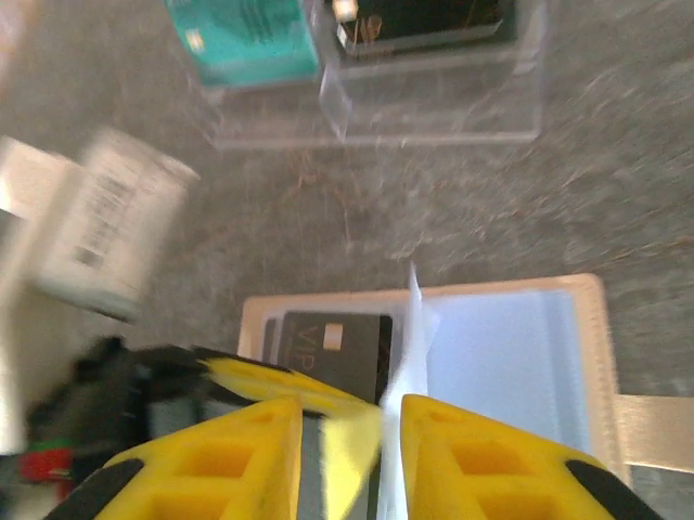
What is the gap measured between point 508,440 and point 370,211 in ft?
0.495

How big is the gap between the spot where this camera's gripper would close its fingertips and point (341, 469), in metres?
0.042

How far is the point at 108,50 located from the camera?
390 millimetres

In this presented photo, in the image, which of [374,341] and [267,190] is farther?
[267,190]

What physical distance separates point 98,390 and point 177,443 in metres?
0.057

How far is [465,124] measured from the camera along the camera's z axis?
202 millimetres

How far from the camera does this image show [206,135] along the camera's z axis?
28.6 centimetres

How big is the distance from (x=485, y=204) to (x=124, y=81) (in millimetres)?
332

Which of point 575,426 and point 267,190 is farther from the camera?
point 267,190

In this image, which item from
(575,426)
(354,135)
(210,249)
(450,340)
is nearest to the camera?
(575,426)

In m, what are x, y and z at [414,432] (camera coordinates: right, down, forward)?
(0.011, 0.032, 0.077)

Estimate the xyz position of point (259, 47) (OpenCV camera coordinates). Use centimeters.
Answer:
(-4.8, -11.1, 22.3)

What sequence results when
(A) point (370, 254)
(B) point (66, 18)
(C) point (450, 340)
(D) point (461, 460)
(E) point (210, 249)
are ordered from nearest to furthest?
1. (D) point (461, 460)
2. (C) point (450, 340)
3. (A) point (370, 254)
4. (E) point (210, 249)
5. (B) point (66, 18)

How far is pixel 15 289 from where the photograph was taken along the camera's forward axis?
0.303ft

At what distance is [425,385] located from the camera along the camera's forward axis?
0.547ft

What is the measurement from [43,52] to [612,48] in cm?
53.9

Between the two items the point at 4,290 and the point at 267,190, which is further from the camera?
the point at 267,190

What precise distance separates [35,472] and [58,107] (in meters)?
0.423

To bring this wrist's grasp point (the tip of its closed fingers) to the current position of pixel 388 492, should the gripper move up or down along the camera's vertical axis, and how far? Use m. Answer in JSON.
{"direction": "down", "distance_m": 0.052}

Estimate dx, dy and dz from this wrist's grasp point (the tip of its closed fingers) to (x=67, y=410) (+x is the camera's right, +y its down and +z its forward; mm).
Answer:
(-70, 3, 10)

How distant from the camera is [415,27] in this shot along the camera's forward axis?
186 millimetres

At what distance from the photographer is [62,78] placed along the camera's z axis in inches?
16.32

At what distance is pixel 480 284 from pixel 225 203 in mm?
161

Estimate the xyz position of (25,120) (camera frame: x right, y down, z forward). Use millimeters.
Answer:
(-327, -136, 421)

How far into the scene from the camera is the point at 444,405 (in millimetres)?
84

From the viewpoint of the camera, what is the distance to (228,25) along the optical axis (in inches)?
8.75

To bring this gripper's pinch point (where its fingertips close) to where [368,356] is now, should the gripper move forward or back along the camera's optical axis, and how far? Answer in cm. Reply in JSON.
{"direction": "forward", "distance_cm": 8.3}
